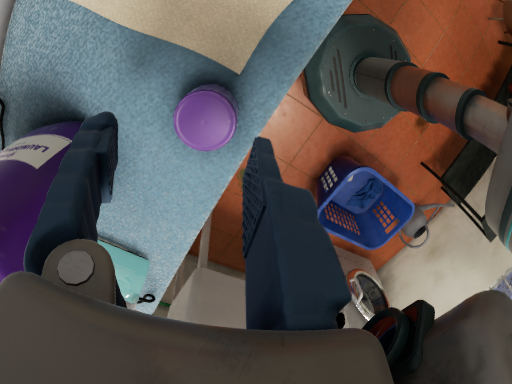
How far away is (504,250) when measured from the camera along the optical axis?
841 millimetres

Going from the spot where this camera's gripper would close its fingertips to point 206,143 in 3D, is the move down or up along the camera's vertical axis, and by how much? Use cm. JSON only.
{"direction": "up", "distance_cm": 2.2}

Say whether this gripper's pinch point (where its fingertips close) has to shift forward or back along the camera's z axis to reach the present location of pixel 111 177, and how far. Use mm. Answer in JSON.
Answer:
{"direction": "back", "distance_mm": 48}

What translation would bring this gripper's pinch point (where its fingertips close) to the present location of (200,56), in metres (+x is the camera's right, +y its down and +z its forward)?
(-0.047, -0.108, 0.045)

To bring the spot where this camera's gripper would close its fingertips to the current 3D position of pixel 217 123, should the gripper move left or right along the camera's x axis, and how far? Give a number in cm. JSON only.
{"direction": "left", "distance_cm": 2.7}

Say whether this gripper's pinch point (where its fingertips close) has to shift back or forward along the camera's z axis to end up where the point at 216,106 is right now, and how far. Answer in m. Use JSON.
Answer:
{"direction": "forward", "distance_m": 0.037}

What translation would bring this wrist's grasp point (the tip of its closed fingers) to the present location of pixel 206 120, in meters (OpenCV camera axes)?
(-0.037, -0.040, 0.043)

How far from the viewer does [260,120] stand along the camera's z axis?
0.751 feet

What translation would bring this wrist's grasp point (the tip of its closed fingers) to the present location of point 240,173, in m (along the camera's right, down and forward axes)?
(-0.077, -0.077, 1.065)

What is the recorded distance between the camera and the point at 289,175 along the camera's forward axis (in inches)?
48.45

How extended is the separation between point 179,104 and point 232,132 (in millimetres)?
52

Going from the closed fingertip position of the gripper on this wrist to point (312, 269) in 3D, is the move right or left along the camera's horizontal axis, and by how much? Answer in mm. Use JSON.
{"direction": "right", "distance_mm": 20}

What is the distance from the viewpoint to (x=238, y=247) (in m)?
1.527

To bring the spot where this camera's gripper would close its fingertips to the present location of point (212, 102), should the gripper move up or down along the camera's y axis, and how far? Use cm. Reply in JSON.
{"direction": "up", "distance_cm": 5.3}

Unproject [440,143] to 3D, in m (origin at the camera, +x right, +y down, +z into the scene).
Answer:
(1.205, -0.317, 1.138)

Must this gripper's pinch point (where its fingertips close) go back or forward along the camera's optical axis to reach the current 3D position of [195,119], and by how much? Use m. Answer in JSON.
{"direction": "forward", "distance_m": 0.042}

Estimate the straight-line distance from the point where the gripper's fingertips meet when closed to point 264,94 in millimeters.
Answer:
104

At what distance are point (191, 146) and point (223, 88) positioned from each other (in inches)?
2.47

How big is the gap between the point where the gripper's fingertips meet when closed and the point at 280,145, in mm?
1018
